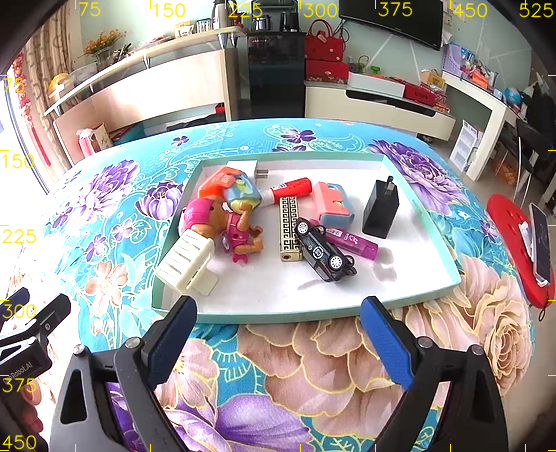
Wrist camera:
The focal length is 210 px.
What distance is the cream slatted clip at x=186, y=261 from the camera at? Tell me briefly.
The cream slatted clip at x=186, y=261 sits about 15.9 centimeters away.
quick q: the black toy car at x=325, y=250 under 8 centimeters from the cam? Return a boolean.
False
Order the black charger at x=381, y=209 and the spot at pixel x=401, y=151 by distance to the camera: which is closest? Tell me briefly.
Should be the black charger at x=381, y=209.
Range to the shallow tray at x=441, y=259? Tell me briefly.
I'd estimate 18.1 centimeters.
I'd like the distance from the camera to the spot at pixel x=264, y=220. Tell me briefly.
I'd estimate 24.3 centimeters.
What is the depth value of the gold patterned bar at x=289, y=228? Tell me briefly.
Approximately 21.5 centimeters.
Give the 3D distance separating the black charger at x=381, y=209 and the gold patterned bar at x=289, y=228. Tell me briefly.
Just about 9.6 centimeters.
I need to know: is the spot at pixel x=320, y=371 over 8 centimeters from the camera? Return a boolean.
True
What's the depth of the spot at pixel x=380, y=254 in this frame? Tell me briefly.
Estimated at 20.8 centimeters.
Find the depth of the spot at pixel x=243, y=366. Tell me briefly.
The spot at pixel x=243, y=366 sits about 14.7 centimeters away.
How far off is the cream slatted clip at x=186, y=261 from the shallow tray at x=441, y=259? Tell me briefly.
25.3 centimeters or so.
